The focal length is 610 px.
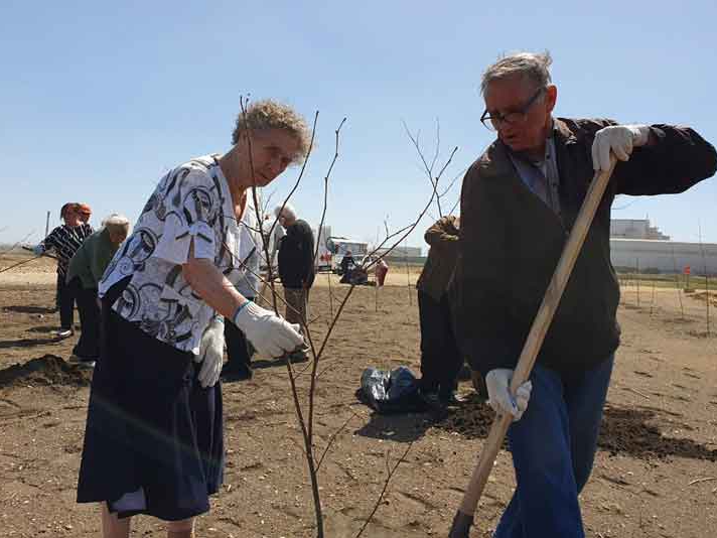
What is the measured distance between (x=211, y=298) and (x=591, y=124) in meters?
1.34

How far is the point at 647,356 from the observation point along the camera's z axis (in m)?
7.79

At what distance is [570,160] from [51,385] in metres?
4.60

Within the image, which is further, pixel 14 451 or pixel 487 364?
pixel 14 451

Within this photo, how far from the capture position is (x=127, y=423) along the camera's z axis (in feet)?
5.71

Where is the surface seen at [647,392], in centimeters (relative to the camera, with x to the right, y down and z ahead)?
(266, 114, 560)

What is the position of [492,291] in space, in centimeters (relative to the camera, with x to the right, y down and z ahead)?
(39, 7, 177)

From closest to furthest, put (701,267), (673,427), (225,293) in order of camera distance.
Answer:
(225,293)
(673,427)
(701,267)

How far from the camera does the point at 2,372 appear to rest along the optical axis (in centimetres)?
518

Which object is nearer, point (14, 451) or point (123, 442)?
point (123, 442)

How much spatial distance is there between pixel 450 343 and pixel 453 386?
0.40 metres

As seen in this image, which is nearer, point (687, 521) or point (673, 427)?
point (687, 521)

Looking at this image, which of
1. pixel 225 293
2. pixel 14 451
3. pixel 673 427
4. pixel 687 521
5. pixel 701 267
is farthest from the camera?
pixel 701 267

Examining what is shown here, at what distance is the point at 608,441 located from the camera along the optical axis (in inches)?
155

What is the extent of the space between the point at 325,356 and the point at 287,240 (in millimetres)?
1406

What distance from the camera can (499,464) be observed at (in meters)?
3.56

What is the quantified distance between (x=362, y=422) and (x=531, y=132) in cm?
294

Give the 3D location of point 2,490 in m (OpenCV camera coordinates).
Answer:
(-1.78, 1.10, 3.09)

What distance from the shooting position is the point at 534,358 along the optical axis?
66.3 inches

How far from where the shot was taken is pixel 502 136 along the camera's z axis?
1.83m

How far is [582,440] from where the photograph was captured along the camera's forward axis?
1.92 m

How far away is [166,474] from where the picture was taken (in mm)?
1766

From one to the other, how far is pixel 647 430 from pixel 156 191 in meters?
3.79
